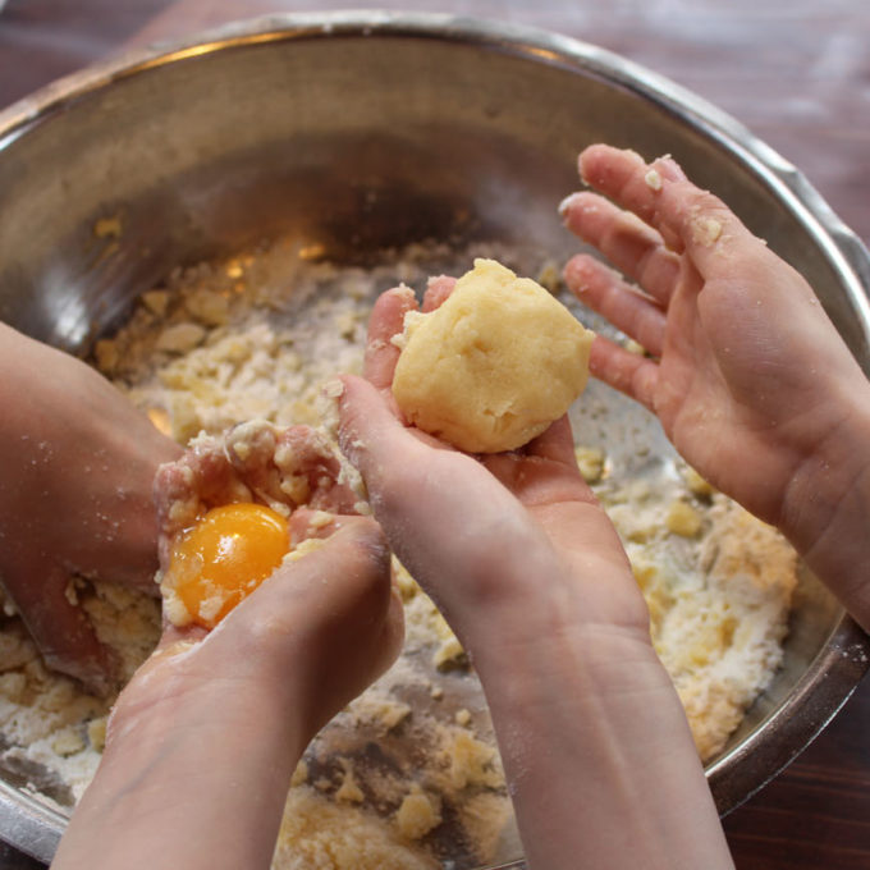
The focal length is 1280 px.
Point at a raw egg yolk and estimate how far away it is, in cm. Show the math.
Pixel: (227, 559)
Edge pixels: (183, 603), (274, 511)
Span in pixels = sqrt((274 - 183)**2 + (603 - 511)**2) = 129 px
Actual span ~ 4.0 cm
Depth = focal length * actual span / span in pixels = 1280 * 4.0 / 129 = 39.7 cm
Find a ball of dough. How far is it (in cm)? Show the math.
Pixel: (490, 362)
Edge pixels: (401, 408), (575, 319)
Span in pixels = sqrt((575 - 401)**2 + (408 - 319)**2) = 195 px
Actual span ~ 5.8 cm
Depth = focal length * actual span / span in pixels = 1280 * 5.8 / 195 = 38.1 cm
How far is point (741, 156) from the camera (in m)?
0.487
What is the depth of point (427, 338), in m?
0.379
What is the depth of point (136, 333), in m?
0.546
